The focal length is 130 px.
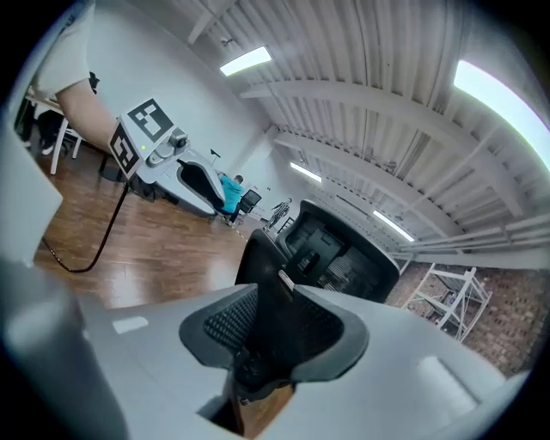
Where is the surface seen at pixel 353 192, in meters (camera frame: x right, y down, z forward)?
(2.658, -0.986, 4.078)

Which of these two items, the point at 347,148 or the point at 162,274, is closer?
the point at 162,274

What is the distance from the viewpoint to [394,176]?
2009mm

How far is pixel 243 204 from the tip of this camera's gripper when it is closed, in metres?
3.751

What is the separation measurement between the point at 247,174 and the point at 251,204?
1.067m

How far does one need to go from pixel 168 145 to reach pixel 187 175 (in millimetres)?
70

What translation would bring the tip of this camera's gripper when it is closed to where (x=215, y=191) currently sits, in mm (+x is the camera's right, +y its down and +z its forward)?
(-105, -106, 114)

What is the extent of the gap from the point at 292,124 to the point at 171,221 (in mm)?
3498

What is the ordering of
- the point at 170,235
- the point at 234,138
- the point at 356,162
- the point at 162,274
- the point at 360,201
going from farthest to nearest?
1. the point at 360,201
2. the point at 234,138
3. the point at 356,162
4. the point at 170,235
5. the point at 162,274

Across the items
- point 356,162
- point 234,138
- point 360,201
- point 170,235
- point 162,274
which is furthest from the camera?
point 360,201

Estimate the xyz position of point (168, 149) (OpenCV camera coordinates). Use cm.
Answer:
(-15.3, -9.9, 13.7)

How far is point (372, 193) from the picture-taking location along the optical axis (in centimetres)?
324.2

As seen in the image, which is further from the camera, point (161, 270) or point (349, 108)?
point (349, 108)

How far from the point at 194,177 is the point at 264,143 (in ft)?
13.482

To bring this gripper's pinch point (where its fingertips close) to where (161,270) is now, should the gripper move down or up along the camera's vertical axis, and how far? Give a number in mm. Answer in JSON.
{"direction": "down", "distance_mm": 433}

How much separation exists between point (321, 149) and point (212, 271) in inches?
130.77

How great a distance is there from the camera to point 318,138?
2.846 metres

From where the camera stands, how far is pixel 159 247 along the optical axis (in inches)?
45.93

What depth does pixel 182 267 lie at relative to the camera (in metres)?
1.198

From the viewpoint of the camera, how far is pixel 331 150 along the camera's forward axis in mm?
2719

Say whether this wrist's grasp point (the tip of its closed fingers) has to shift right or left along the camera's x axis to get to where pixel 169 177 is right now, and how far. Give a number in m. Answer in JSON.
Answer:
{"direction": "left", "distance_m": 0.140}

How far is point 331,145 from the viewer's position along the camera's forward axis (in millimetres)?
2739

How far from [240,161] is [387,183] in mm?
3886

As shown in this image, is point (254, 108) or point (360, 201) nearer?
point (254, 108)

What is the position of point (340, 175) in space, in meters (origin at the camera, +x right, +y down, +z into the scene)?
(2.019, -1.420, 3.760)

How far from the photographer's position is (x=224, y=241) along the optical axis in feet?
7.649

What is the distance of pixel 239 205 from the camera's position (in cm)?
305.2
